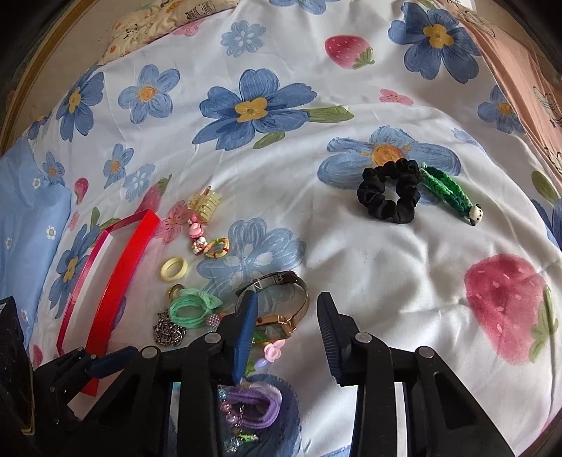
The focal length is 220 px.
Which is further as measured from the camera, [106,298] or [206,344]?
[106,298]

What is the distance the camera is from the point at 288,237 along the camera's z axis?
20.4 centimetres

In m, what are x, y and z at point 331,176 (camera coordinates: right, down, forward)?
(0.052, -0.071, 0.231)

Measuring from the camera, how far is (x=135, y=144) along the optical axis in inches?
17.78

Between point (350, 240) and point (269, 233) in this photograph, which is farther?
point (269, 233)

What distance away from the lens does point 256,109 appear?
0.410 metres

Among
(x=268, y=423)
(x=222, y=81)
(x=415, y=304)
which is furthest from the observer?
(x=222, y=81)

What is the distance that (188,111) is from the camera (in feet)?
1.403

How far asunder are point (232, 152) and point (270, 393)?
1.114ft

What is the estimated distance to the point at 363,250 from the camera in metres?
0.173

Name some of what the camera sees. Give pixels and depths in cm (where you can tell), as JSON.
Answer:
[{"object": "green braided clip", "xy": [451, 192], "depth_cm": 17.0}, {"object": "black scrunchie", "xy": [388, 195], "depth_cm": 18.5}, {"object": "gold watch", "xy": [281, 309]}]

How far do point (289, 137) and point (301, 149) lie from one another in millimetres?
48

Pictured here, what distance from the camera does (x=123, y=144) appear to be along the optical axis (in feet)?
1.463

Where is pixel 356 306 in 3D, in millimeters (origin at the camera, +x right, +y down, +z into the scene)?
(51, 47, 145)

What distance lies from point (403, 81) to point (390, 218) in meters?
0.435

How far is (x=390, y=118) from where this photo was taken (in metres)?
0.296

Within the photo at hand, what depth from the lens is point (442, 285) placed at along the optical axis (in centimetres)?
13.3

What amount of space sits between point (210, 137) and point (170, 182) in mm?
141
